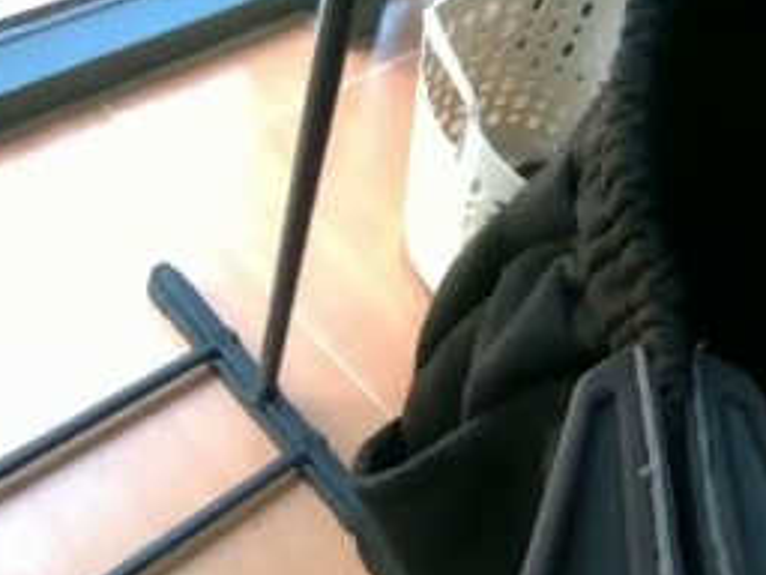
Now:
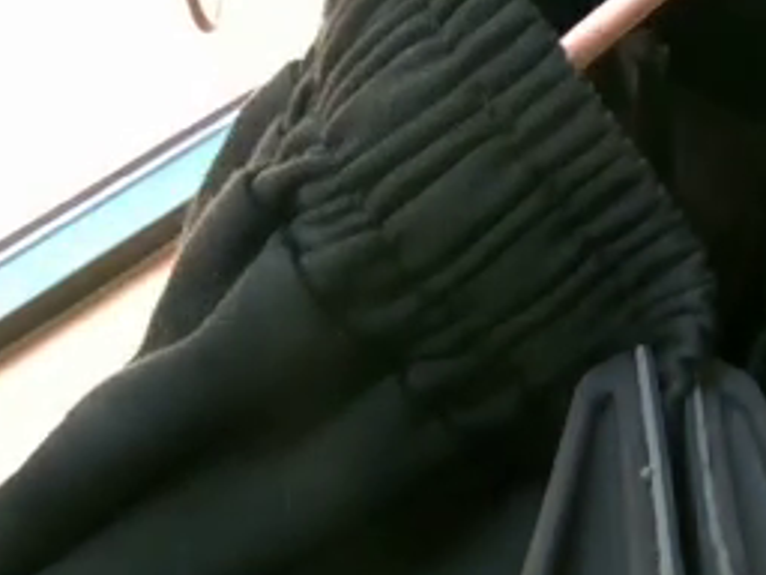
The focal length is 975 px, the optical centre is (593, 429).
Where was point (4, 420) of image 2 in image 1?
out of view
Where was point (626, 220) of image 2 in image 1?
moved
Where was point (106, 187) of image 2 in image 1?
out of view
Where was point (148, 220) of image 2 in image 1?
out of view
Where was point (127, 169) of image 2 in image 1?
out of view
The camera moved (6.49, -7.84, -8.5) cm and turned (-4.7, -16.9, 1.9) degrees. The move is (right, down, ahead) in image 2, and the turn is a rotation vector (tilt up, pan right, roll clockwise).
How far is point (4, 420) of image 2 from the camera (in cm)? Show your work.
Match in image 1: out of view, so can't triangulate
Depth ~ 114.7 cm
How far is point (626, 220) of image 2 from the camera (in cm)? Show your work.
Match in image 1: it moved, so can't triangulate
Depth ~ 13.1 cm
